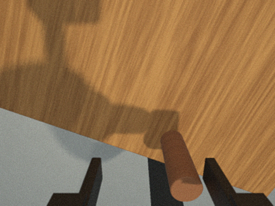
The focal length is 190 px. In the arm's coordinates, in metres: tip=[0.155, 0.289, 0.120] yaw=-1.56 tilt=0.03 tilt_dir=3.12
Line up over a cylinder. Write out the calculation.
Cylinder: at (180, 168)
Spot straight below the gripper: (148, 126)
Gap right in the picture ≈ 0.020 m
Gap up in the picture ≈ -0.004 m
Picture right, in the arm's axes = (cos(yaw), sin(yaw)) = (cos(-1.56), sin(-1.56)) = (0.011, -1.000)
Picture up, in the arm's axes = (-sin(yaw), cos(yaw)) = (1.000, 0.011)
Move = gap right × picture right + gap up × picture up = 0.020 × (0.011, -1.000) + (-0.004) × (1.000, 0.011) = (-0.004, -0.020) m
New position = tip + move = (0.155, 0.289) + (-0.004, -0.020) = (0.151, 0.269) m
Distance to move = √((-0.004)² + (-0.020)²) = 0.02040 m
Already lined up (within 0.02 m)? 0.02040 ≥ 0.02, so no
